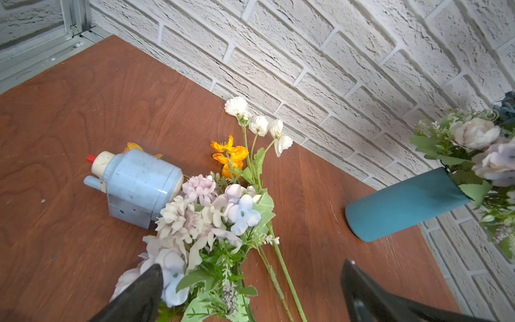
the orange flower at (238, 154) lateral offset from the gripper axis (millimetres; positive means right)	-24
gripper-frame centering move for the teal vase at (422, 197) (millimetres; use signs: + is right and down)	(341, 120)
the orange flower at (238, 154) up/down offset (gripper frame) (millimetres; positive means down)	49
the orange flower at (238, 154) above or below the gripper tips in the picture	above
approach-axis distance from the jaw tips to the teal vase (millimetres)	229
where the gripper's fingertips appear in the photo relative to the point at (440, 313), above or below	above
